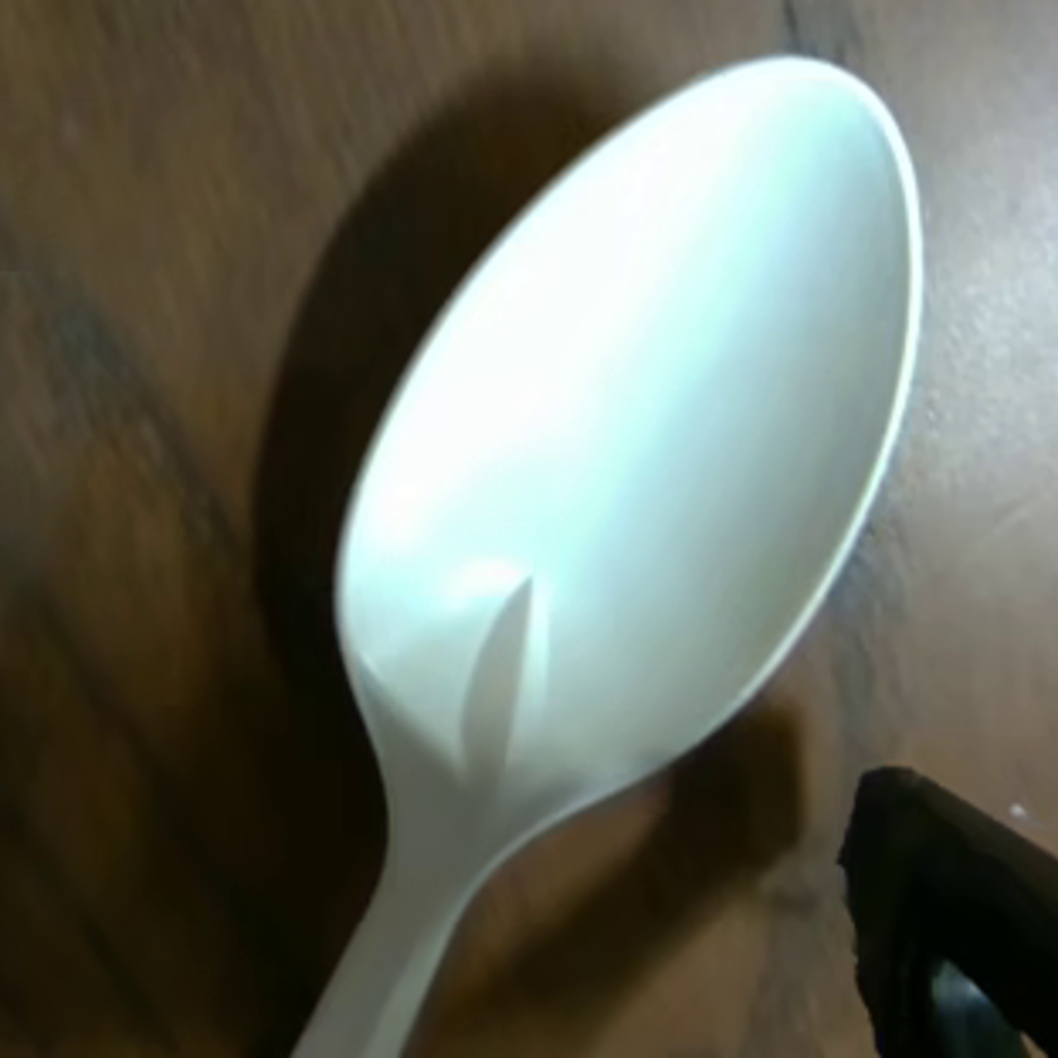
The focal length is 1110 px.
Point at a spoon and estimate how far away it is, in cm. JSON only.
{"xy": [635, 442], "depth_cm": 8.6}
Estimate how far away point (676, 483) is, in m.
0.09
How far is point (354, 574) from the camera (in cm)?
8.6
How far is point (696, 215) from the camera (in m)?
0.08
